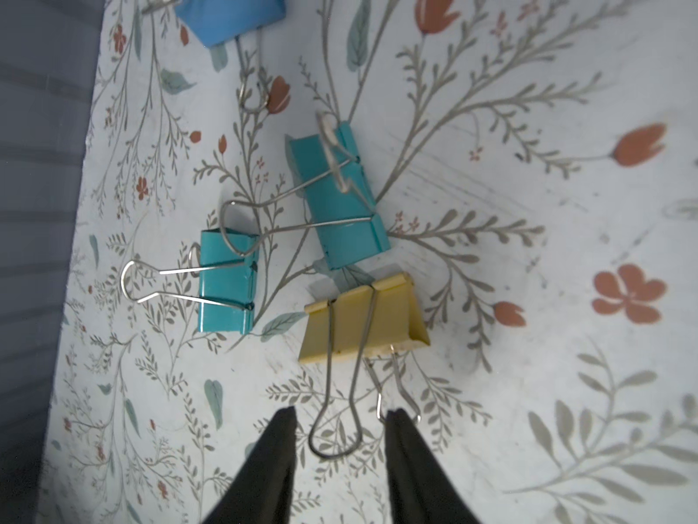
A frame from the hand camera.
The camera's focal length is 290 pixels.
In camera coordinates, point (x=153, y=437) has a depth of 0.233m.
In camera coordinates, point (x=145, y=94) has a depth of 0.185m.
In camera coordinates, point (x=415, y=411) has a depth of 0.124m.
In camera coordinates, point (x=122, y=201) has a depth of 0.214m.
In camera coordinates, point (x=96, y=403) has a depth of 0.278m.
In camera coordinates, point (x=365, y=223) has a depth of 0.114m.
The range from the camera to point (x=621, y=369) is 0.091m.
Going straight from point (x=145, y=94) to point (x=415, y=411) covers 0.232m.
